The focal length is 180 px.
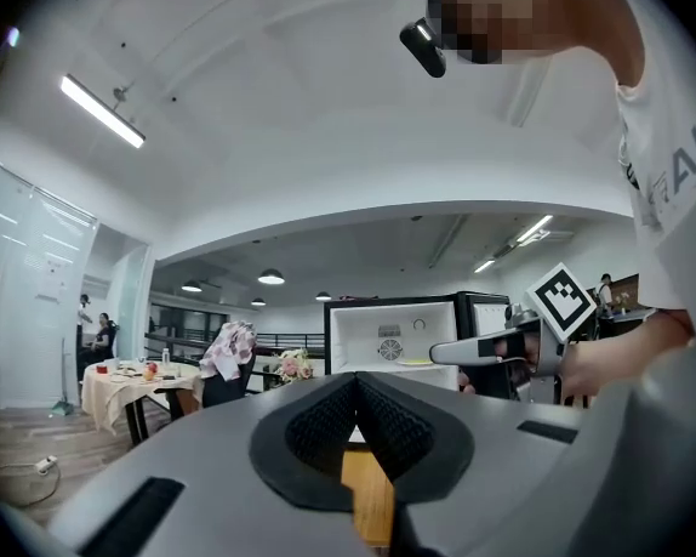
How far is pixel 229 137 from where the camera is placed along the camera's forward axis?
2.067 metres

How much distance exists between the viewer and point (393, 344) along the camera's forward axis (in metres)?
0.683

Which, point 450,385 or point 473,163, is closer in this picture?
point 450,385

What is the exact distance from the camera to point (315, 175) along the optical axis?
5.935 ft

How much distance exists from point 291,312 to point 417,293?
139.28 inches

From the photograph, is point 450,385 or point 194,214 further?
point 194,214

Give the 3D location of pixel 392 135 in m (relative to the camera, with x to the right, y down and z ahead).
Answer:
(0.487, -1.637, 1.759)

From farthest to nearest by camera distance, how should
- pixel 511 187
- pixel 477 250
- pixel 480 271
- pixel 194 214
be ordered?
pixel 480 271 > pixel 477 250 > pixel 194 214 > pixel 511 187

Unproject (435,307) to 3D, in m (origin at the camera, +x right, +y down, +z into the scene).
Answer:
(0.271, 0.090, 0.527)

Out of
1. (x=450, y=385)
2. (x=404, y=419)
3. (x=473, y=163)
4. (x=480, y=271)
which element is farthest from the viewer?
(x=480, y=271)

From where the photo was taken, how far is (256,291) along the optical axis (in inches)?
198.60

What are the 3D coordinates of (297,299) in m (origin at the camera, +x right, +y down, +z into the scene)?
(-1.443, 0.587, 5.142)

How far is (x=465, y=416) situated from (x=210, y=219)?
9.478 ft

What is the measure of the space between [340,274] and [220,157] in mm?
3757

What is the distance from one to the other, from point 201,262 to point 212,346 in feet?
13.131

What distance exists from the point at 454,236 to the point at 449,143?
2235 mm

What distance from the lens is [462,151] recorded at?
153.0 cm

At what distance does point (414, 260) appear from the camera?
4392 millimetres

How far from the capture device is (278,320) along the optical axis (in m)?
5.114

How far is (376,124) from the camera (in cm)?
185.1

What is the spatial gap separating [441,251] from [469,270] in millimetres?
1459

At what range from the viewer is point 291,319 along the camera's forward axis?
16.630 ft

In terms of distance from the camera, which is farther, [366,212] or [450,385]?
[366,212]
